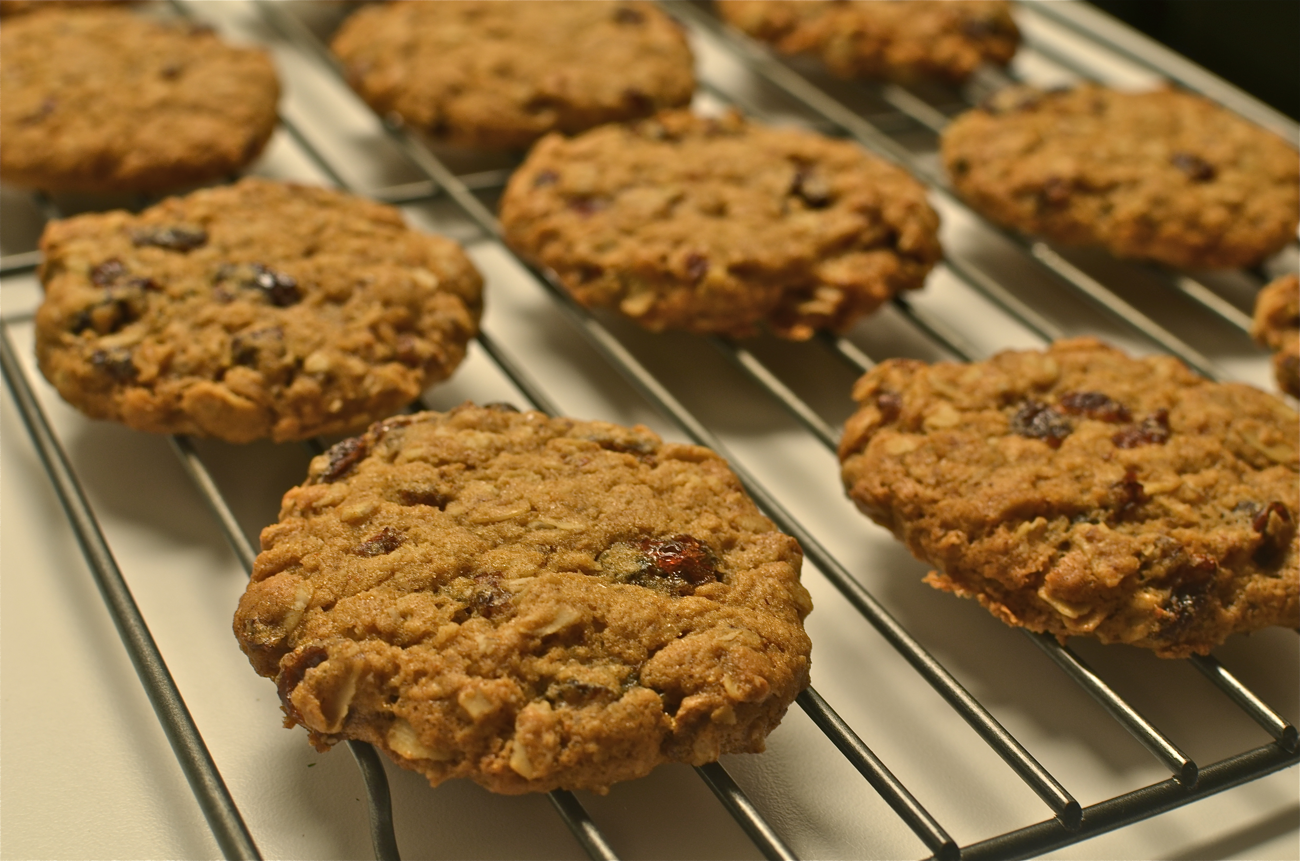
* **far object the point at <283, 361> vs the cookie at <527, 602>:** point at <283, 361>
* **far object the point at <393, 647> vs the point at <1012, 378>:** point at <1012, 378>
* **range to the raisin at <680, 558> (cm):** 24.2
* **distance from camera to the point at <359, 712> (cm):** 22.4
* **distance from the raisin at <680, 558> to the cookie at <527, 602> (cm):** 2.3
